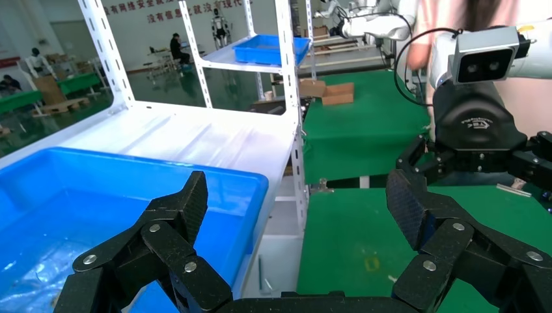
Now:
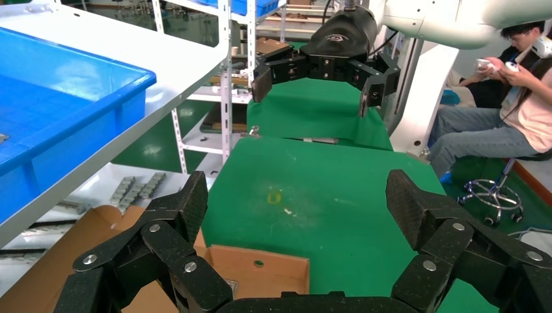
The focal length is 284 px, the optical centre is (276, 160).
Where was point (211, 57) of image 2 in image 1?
[283, 127]
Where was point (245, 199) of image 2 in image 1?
[342, 270]
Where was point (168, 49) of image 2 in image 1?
[239, 127]
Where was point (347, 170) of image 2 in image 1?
hidden
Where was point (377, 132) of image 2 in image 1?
hidden
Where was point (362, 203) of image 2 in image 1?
hidden
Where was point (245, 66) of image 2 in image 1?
[283, 110]
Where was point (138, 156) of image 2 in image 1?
hidden
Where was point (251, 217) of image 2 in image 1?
[356, 292]
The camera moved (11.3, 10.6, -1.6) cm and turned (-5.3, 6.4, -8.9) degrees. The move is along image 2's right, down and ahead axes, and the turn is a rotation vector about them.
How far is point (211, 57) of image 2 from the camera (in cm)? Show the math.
Match in image 1: (283, 127)
Lens distortion: small
Without the rotation = (283, 127) rotated by (5.3, -6.4, 8.9) degrees = (258, 99)
Parallax in x = 258 - 211 = 47 px
Pixels from centre = 258 - 276 = -18 px
Depth = (focal length * move right - pixels from centre * move ahead) / parallax = (284 * 11.3 - (-18) * (-1.6)) / 47 = (3209.2 - 28.8) / 47 = 3180.4 / 47 = 67.7 cm
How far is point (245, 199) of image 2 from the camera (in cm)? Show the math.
Match in image 1: (342, 270)
Lens distortion: small
Without the rotation = (342, 270) rotated by (5.3, -6.4, 8.9) degrees = (293, 245)
Parallax in x = 293 - 245 = 48 px
Pixels from centre = 293 - 276 = 17 px
Depth = (focal length * move right - pixels from centre * move ahead) / parallax = (284 * 11.3 - 17 * (-1.6)) / 48 = (3209.2 - (-27.2)) / 48 = 3236.4 / 48 = 67.4 cm
